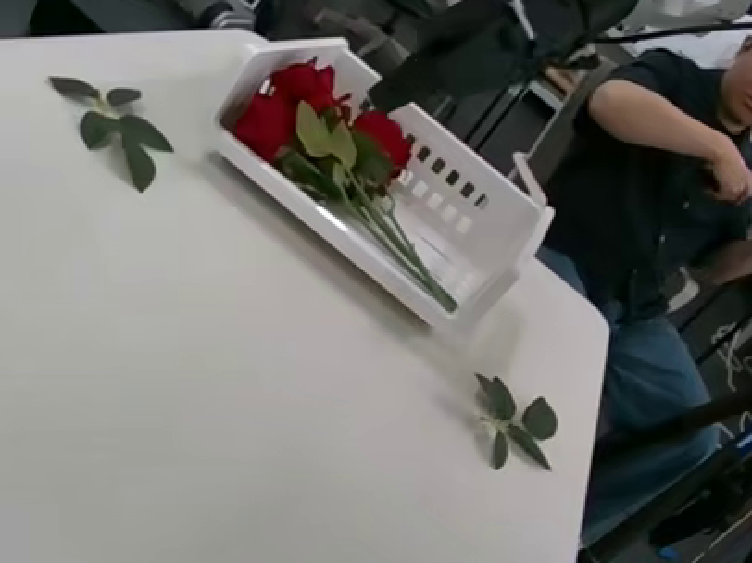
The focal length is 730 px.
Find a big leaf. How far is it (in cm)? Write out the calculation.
Position in the image: (313, 132)
Edge pixels: (313, 110), (313, 158)
Size in the image = 158 - 110 = 48 px
Real size ≈ 5.2 cm
Distance = focal length × real size / size in the image = 730 × 5.2 / 48 = 79.1 cm
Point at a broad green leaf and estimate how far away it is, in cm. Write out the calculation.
Position in the image: (541, 421)
Edge pixels: (527, 407), (555, 434)
Size in the image = √((555 - 527)² + (434 - 407)²) = 39 px
Real size ≈ 4.0 cm
Distance = focal length × real size / size in the image = 730 × 4.0 / 39 = 74.9 cm
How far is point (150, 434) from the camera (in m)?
0.470
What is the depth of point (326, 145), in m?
0.787
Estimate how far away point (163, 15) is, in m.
2.415
